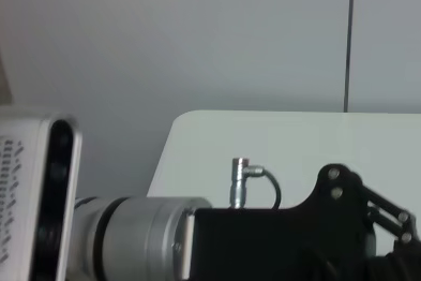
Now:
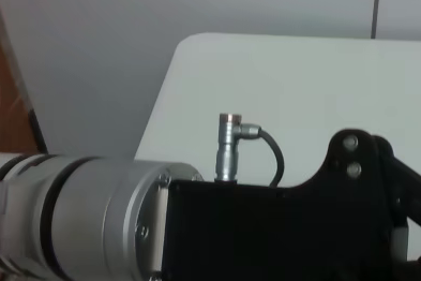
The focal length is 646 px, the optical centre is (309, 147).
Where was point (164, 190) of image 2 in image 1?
[191, 216]
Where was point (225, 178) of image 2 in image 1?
[237, 206]
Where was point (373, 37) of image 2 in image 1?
[345, 109]
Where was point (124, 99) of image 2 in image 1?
[121, 172]
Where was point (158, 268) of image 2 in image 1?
[186, 277]
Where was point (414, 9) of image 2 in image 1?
[380, 84]
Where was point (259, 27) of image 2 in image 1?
[245, 103]
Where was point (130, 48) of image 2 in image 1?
[128, 126]
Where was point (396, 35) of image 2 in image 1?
[366, 108]
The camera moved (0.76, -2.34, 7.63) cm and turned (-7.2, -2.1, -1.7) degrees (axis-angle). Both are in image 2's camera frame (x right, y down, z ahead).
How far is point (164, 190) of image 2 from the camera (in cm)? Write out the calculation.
In image 1: (191, 216)
Lens distortion: small
Corrected for the turn = (191, 216) rotated by (7.2, 2.1, 1.7) degrees = (215, 131)
Shift in y = 131 - 190 = -59 px
Pixels from centre = 131 - 147 = -16 px
Depth = (focal length * move down - pixels from centre * move ahead) / shift = (646 * (-2.34) - (-16) * 7.63) / (-59) = (-1511.64 - (-122.08)) / (-59) = -1389.56 / (-59) = 23.6 cm
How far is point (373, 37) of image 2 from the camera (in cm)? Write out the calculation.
In image 1: (345, 109)
Lens distortion: small
Corrected for the turn = (345, 109) rotated by (7.2, 2.1, 1.7) degrees = (372, 28)
Shift in y = 28 - 37 = -9 px, too small to triangulate
Depth by eye ~ 66.4 cm
